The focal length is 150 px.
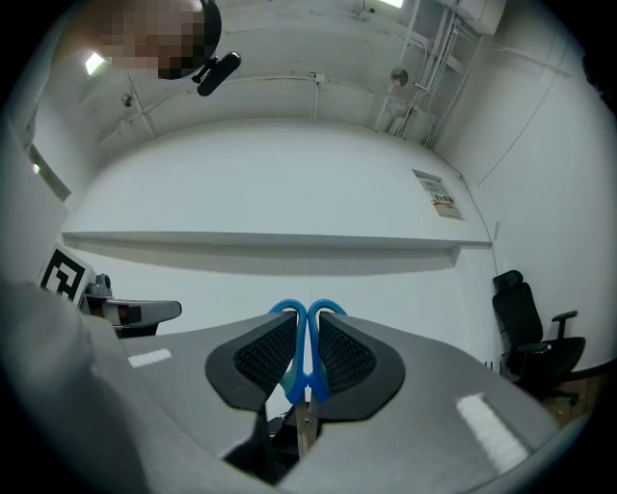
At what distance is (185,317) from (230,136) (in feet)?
4.819

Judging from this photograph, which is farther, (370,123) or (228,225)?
(370,123)

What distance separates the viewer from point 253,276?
0.718 meters

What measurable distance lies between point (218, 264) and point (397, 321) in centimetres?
102.9

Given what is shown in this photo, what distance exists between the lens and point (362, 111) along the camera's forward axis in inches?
51.06

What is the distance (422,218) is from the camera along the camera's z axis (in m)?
0.803

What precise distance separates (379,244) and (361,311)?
0.380m

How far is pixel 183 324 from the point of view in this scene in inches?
21.69

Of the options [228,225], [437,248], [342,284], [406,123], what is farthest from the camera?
[406,123]

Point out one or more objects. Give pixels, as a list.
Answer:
- scissors (306, 352)

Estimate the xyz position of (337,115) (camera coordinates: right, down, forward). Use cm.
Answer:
(33.4, -148.4, 135.4)

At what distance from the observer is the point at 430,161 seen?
4.177 feet

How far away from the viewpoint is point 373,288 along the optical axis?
2.438 ft

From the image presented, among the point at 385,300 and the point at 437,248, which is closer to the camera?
the point at 385,300

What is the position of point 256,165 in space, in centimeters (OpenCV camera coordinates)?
(-35.0, -52.0, 87.9)

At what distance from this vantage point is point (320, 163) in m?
0.938

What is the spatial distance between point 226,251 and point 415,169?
5.481 feet

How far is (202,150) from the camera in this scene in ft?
3.138
